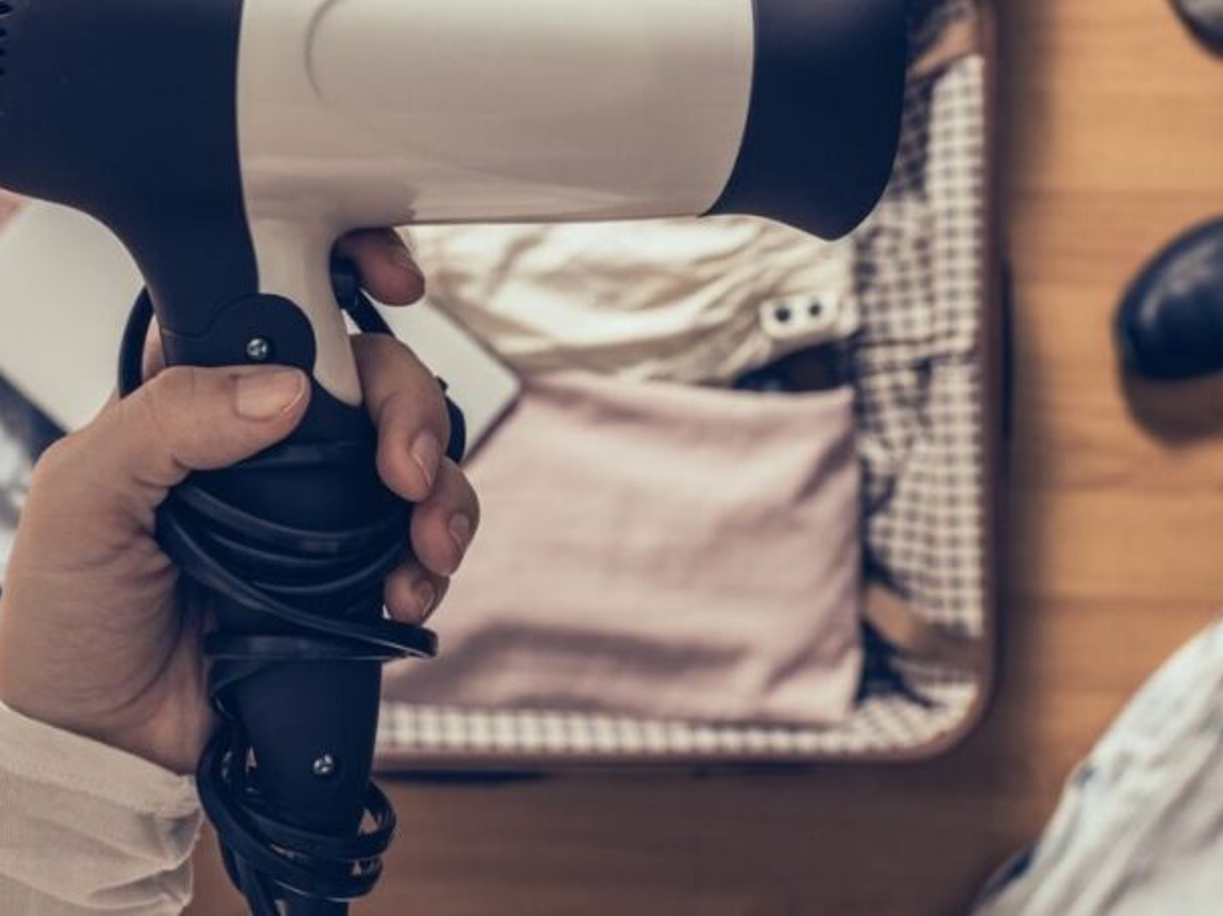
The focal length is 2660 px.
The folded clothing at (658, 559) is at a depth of 1086 millimeters.
